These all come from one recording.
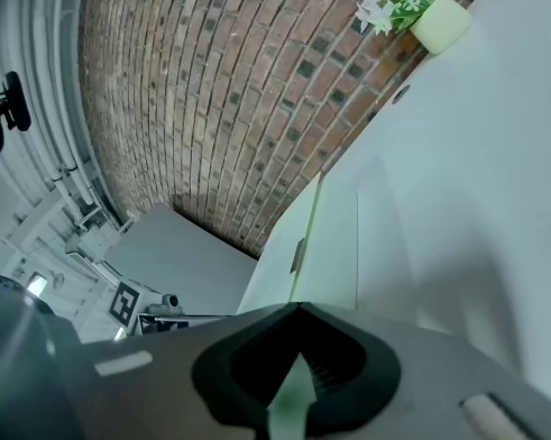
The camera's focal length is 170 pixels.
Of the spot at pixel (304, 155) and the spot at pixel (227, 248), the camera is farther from the spot at pixel (227, 248).
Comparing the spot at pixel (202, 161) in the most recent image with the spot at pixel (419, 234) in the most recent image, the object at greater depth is the spot at pixel (202, 161) in the most recent image.
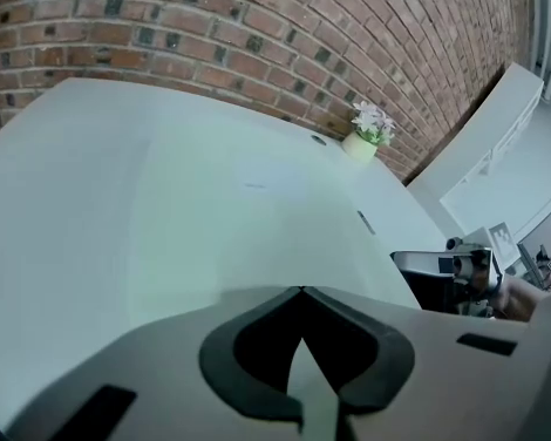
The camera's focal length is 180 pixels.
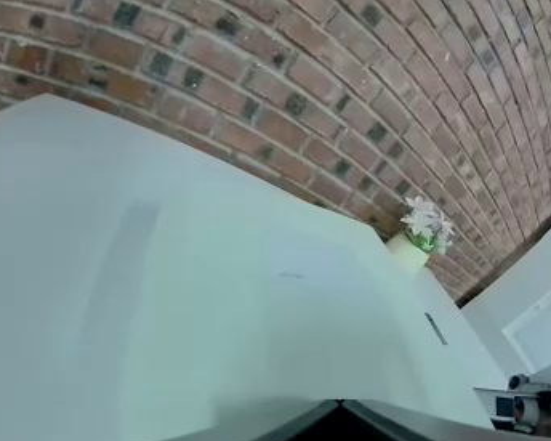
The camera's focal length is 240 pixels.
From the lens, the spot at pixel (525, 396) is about 0.101 m away.
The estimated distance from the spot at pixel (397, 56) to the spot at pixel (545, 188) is 0.961 m.
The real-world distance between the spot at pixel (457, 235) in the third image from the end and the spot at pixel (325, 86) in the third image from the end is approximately 0.489 m.
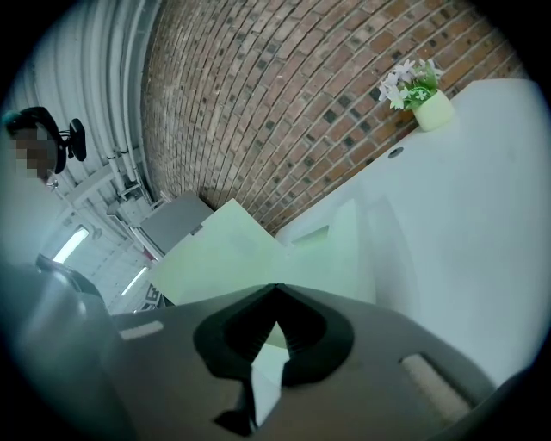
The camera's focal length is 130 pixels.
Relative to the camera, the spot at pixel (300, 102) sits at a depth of 0.386 m.
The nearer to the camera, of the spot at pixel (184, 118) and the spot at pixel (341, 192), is the spot at pixel (341, 192).
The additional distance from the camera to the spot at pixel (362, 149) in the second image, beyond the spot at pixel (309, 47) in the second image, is 0.190 m.
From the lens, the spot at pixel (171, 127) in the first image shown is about 0.667 m away.
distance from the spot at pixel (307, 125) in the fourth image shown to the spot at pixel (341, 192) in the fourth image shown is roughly 0.296 m
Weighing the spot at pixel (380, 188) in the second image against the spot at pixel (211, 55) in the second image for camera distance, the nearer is the spot at pixel (211, 55) in the second image.
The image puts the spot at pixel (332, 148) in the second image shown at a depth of 0.526 m.
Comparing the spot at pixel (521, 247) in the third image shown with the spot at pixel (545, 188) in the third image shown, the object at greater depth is the spot at pixel (521, 247) in the third image shown.
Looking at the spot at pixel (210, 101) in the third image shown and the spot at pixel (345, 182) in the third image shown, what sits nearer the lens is the spot at pixel (210, 101) in the third image shown.
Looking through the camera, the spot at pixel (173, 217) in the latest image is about 0.799 m away.
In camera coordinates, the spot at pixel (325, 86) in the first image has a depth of 0.380 m.
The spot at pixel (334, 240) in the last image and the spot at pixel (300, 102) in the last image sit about 0.513 m from each other.
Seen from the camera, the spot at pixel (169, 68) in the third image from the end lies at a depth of 0.315 m.
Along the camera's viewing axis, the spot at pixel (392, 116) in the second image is 0.601 m out.
